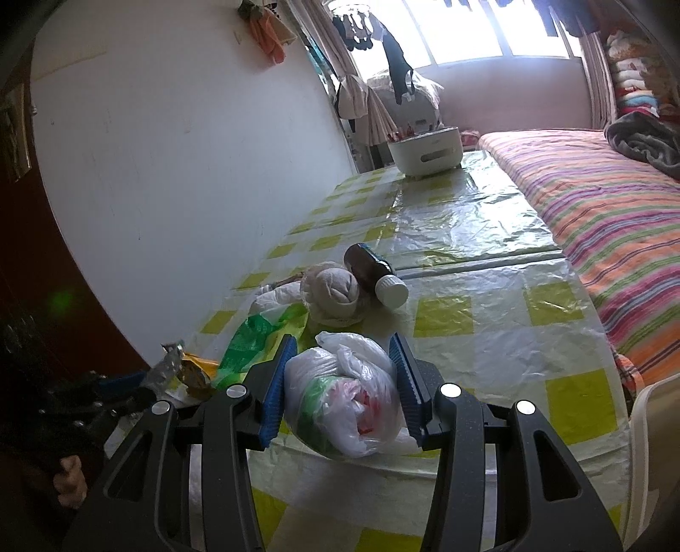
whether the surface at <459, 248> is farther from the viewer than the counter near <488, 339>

yes

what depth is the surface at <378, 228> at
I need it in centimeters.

47 cm

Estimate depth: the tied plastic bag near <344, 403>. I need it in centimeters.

8 cm

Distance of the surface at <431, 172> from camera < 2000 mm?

yes

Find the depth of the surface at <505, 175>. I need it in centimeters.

50 cm

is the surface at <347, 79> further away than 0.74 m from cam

yes

